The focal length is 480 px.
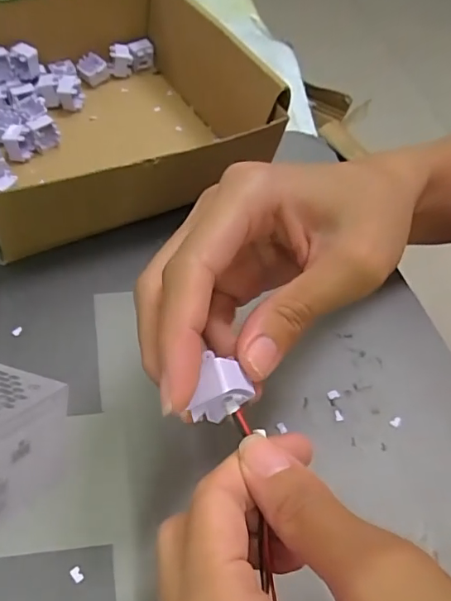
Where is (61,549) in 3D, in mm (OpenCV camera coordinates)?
(-74, 113, 201)

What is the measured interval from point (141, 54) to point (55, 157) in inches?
5.42

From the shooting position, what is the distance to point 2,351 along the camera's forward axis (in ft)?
0.82

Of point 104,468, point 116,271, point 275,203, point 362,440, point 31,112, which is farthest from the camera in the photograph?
point 31,112

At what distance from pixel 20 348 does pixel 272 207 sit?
164 millimetres

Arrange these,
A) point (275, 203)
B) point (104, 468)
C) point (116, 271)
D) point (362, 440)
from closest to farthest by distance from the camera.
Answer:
point (275, 203)
point (104, 468)
point (362, 440)
point (116, 271)

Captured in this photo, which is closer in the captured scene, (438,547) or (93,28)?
(438,547)

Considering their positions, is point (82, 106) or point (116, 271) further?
point (82, 106)

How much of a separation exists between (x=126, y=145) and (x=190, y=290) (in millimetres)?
264

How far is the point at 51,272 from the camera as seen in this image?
28.9 cm

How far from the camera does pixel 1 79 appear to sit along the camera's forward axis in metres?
0.37

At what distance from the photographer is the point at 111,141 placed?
1.233 ft

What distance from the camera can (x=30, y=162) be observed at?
344mm

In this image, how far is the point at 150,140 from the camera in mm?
382

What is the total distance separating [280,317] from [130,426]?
0.11 metres

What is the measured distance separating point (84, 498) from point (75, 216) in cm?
16.1

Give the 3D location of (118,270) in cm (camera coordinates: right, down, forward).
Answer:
(-7.0, -1.9, 29.9)

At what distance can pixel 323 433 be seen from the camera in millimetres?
258

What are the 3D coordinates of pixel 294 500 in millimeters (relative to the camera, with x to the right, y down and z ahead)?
(18, 55, 135)

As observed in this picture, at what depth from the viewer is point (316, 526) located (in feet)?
0.40

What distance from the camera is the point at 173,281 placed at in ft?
0.51

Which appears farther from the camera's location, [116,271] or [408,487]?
[116,271]

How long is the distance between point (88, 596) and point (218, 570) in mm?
113
